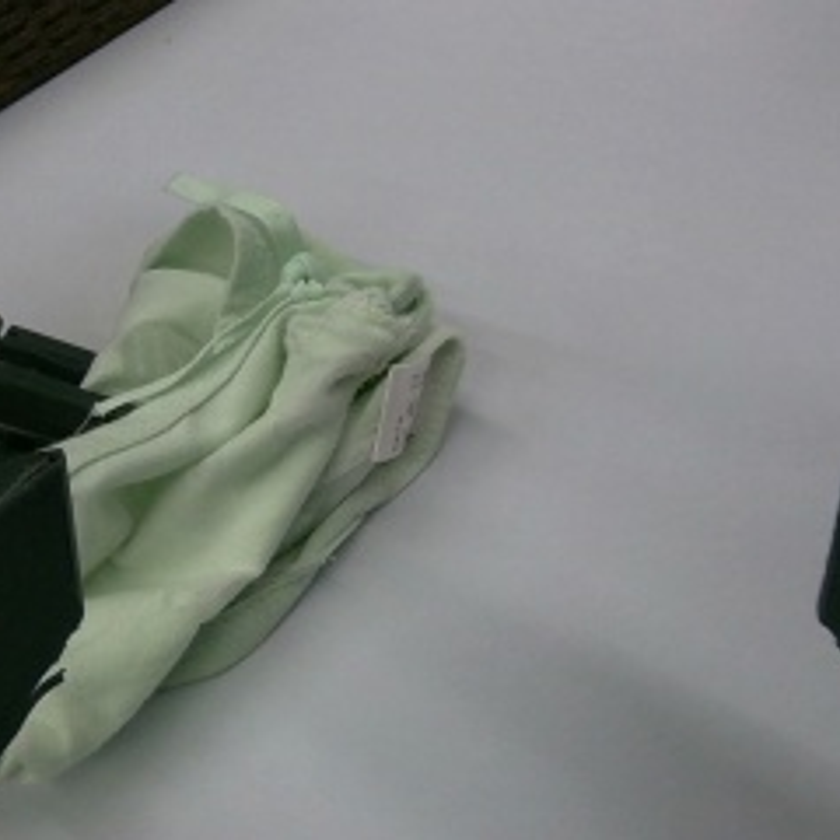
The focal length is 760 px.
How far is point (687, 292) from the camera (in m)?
0.190
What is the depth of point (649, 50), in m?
0.274
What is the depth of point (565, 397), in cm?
17.8
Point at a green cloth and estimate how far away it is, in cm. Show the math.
Location: (236, 509)
Edge pixels: (113, 733), (334, 257)
Apparent span = √((334 − 113)² + (733 − 257)²) = 525 px
Physical span ≈ 10.9 cm
Depth = focal length × physical span ÷ apparent span = 760 × 10.9 ÷ 525 = 15.8 cm
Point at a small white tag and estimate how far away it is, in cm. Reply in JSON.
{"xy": [397, 407], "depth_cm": 15.6}
